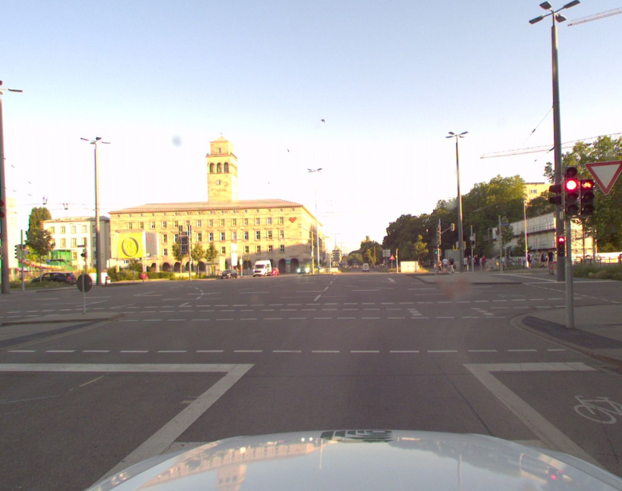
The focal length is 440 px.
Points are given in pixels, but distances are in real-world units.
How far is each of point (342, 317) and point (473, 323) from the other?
11.9ft

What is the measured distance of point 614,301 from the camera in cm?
1409

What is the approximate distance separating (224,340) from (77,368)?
2.75m

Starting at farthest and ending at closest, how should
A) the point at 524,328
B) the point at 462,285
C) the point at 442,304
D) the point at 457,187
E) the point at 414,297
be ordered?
the point at 457,187
the point at 462,285
the point at 414,297
the point at 442,304
the point at 524,328

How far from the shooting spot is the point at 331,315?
1261cm

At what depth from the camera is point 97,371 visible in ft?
21.8

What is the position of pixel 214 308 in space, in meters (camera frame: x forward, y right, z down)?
(16.23, -3.42, 2.27)

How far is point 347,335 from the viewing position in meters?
9.23

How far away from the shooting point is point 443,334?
917cm

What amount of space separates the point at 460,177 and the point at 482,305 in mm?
33482

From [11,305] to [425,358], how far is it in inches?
865

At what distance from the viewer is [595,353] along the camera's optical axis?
6.69m

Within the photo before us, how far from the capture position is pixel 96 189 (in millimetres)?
45780

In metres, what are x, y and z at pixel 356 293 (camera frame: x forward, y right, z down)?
(20.55, 2.24, 2.28)

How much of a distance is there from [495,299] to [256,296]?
1061cm

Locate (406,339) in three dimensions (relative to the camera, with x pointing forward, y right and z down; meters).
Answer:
(8.74, 1.99, 1.91)

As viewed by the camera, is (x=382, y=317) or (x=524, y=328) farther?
(x=382, y=317)

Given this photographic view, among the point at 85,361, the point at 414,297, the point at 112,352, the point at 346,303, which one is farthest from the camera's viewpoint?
the point at 414,297

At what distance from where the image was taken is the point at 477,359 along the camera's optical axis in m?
6.62

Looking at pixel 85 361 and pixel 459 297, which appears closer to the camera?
pixel 85 361

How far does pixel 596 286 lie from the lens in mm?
19340

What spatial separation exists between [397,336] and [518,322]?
365 centimetres

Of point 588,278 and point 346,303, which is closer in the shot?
point 346,303
